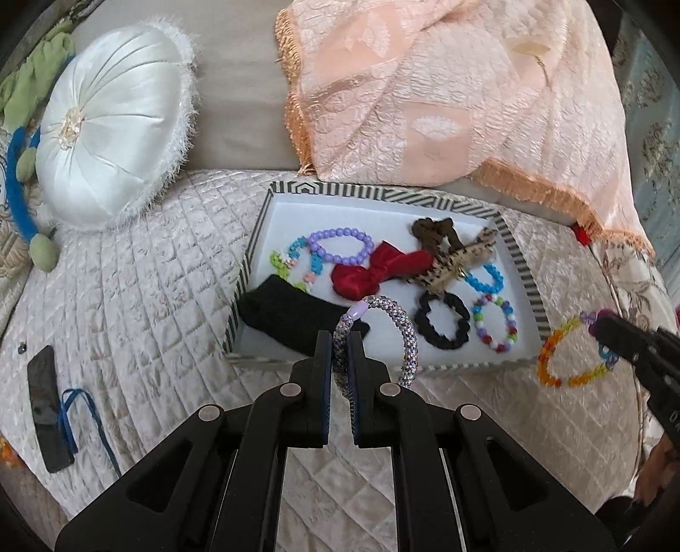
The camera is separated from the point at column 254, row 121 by 37.0 cm.
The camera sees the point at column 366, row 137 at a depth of 35.2 cm.
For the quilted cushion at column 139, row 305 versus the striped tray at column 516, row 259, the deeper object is the striped tray.
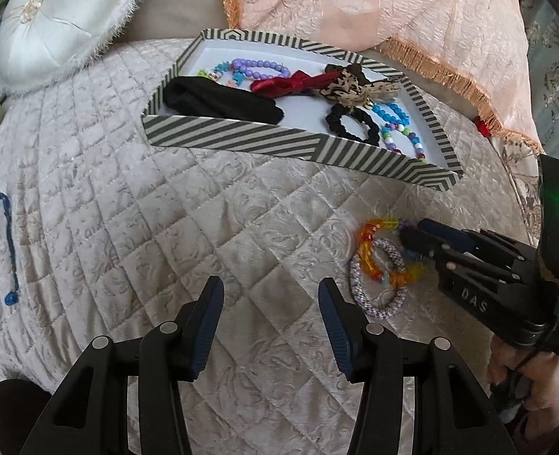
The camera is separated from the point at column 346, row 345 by 7.3 cm.
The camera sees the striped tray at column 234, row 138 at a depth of 18.2 cm.
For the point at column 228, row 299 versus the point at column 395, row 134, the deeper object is the point at column 395, row 134.
